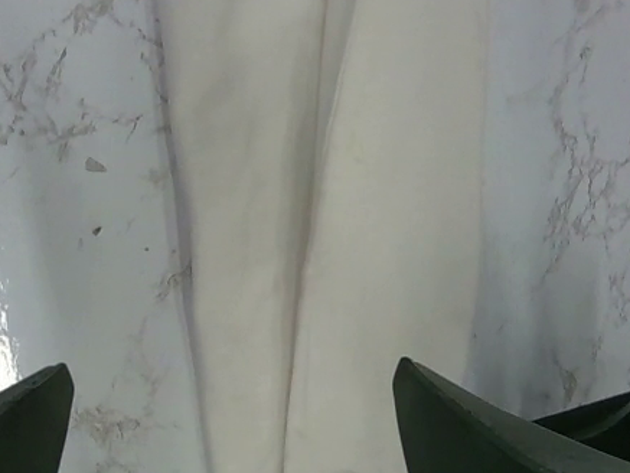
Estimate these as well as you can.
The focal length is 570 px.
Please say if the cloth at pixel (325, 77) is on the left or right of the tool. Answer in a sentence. To grasp the cloth at pixel (325, 77), the jaws have to slide right.
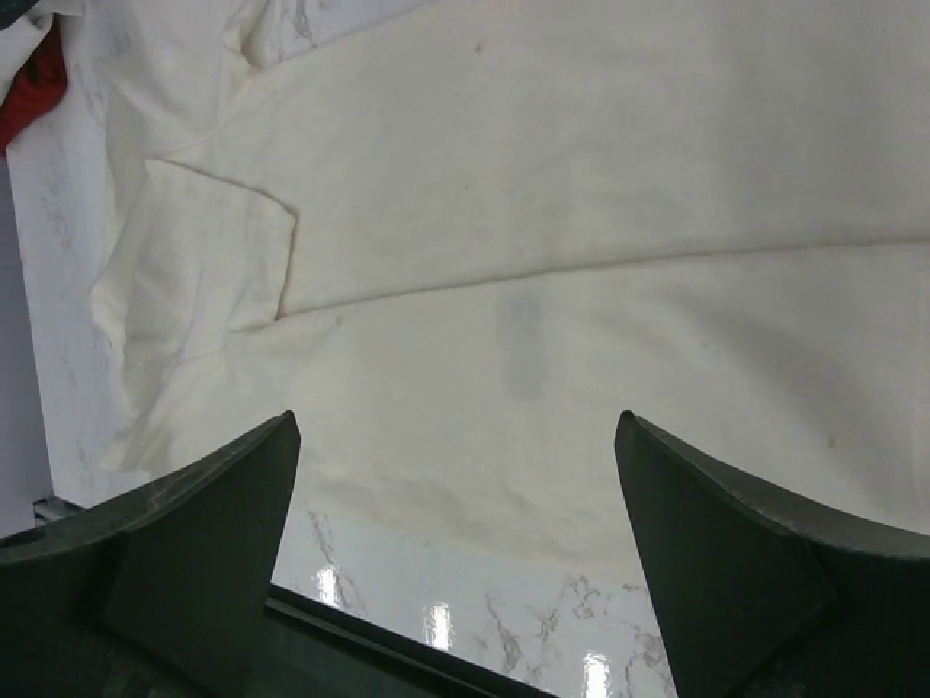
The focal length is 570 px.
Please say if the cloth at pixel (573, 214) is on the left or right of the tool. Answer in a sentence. To grasp the cloth at pixel (573, 214), the jaws have to slide right.
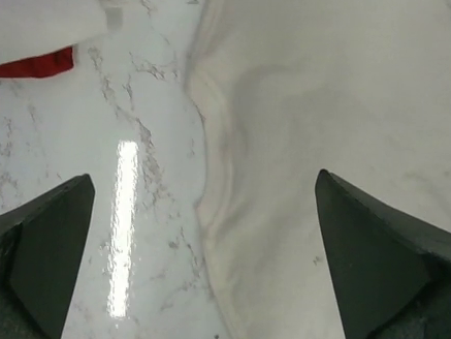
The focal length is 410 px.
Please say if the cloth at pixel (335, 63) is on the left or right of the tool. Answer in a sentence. To grasp the cloth at pixel (335, 63), the jaws have to slide right.
